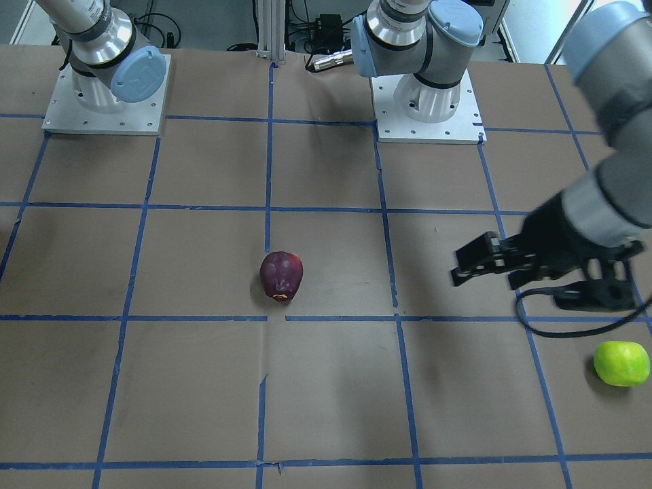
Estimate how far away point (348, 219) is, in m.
0.968
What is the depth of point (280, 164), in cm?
103.0
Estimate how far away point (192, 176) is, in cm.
100.1
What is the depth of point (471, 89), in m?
1.157
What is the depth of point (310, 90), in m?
1.147
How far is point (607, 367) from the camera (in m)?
0.786
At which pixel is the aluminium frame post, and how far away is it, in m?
(270, 13), 1.089 m
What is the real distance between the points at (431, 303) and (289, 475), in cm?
39.2
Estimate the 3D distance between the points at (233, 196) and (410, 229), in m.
0.371
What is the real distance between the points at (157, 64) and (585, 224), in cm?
76.6
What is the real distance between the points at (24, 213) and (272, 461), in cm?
67.6
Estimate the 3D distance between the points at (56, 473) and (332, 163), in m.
0.755
